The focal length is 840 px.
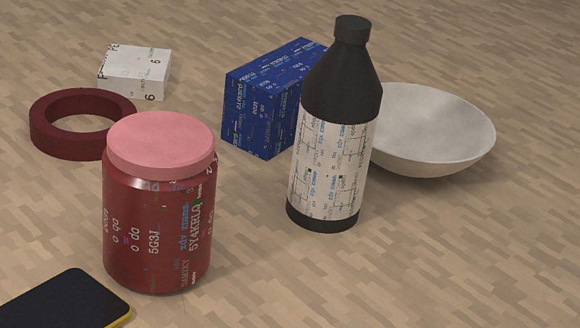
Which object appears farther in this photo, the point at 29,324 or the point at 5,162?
the point at 5,162

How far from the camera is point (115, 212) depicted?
63.4 centimetres

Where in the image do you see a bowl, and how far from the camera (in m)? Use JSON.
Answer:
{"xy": [429, 132], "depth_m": 0.925}

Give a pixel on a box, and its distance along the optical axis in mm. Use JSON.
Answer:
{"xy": [135, 72], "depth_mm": 924}

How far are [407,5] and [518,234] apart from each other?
21.73 inches

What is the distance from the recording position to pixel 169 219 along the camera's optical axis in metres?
0.626

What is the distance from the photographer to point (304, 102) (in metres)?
0.713

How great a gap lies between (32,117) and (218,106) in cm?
20.5

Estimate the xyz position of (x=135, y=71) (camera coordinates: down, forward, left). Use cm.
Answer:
(-10.2, 92.5, 16.9)

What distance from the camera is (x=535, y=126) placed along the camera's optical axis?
3.220 ft

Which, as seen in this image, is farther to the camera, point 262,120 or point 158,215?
point 262,120

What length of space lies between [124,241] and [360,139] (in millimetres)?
215

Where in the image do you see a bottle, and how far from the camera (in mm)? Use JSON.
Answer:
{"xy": [335, 132], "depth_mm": 705}

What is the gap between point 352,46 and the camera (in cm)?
68.6

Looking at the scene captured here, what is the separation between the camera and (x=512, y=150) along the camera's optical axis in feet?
3.046

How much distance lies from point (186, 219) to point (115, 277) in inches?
3.32

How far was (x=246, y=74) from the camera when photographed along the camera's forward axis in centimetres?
83.7

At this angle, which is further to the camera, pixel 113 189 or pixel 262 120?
pixel 262 120

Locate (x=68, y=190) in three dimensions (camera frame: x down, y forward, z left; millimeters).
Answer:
(25, 772, 203)

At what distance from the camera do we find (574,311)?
0.712 m
